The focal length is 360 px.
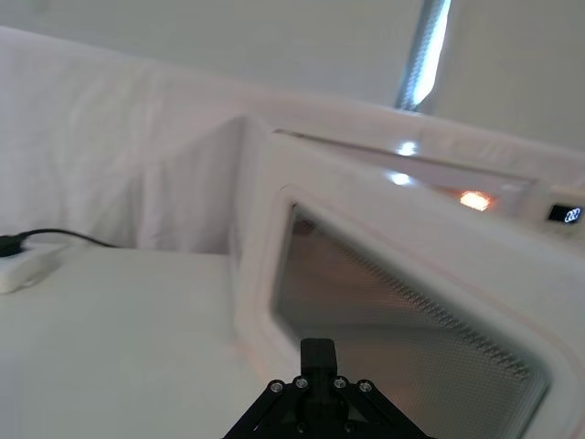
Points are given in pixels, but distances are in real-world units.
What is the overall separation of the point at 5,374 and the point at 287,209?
29.9 centimetres

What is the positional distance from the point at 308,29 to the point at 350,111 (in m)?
0.29

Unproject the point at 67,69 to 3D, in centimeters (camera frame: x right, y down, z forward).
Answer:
(-34.5, -22.7, 54.0)

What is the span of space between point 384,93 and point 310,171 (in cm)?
72.2

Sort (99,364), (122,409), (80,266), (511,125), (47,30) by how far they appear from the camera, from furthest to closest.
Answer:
(511,125) → (47,30) → (80,266) → (99,364) → (122,409)

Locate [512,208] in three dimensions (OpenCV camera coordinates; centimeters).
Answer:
(26.5, -1.3, 44.1)

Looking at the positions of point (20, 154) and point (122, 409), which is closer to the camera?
point (122, 409)

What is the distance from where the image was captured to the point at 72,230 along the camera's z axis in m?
0.62

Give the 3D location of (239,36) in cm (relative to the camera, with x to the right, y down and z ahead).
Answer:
(-12.5, -40.9, 80.4)

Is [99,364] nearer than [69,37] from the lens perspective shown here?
Yes

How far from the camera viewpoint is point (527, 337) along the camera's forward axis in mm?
181

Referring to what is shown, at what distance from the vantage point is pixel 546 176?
88.3cm

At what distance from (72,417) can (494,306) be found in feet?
1.10

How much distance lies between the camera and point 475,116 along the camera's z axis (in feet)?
3.34

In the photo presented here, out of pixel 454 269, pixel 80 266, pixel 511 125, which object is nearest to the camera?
pixel 454 269

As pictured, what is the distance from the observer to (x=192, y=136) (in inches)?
24.33

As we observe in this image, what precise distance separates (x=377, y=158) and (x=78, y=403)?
14.36 inches

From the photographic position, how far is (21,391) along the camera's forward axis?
317 millimetres

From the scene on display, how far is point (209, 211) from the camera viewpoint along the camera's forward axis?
671 mm

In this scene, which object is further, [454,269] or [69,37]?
[69,37]

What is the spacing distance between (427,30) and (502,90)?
29.0cm

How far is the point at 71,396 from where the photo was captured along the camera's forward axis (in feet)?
1.05

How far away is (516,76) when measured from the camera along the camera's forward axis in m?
1.00
